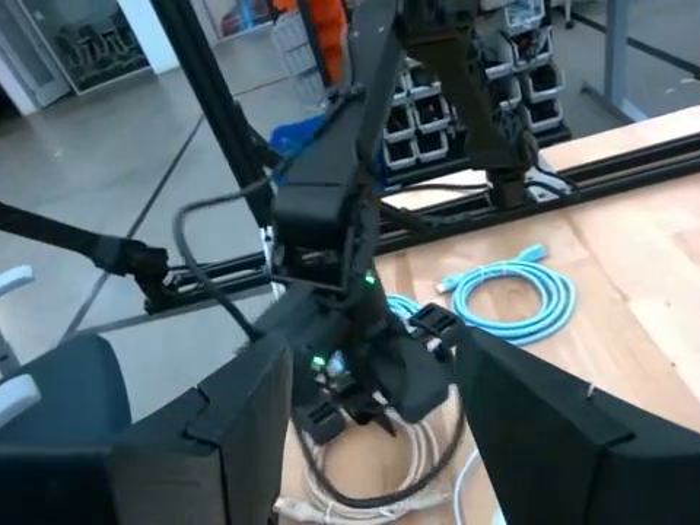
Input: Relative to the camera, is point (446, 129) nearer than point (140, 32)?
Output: Yes
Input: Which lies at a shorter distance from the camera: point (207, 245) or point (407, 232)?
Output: Point (407, 232)
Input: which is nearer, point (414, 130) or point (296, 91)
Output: Point (414, 130)
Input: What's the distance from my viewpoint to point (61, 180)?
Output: 4.2 meters
